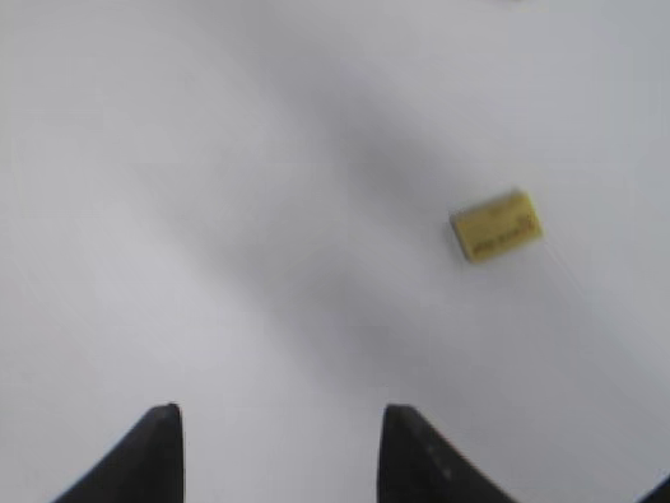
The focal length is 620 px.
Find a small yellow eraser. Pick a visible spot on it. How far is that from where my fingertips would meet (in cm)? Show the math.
Where the fingertips would meet: at (280, 467), depth ≈ 12.0 cm
Small yellow eraser: at (493, 228), depth ≈ 26.8 cm
Ahead = object depth - fingertip depth = 26.8 - 12.0 = 14.8 cm
Right of the fingertips ≈ 9.4 cm
Down from the fingertips ≈ -5.8 cm
Straight-line distance = √(ahead² + right² + down²) = √(14.8² + 9.4² + (-5.8)²) = 18.5 cm
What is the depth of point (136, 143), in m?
0.28
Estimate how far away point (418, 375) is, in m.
0.29
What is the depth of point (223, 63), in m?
0.27
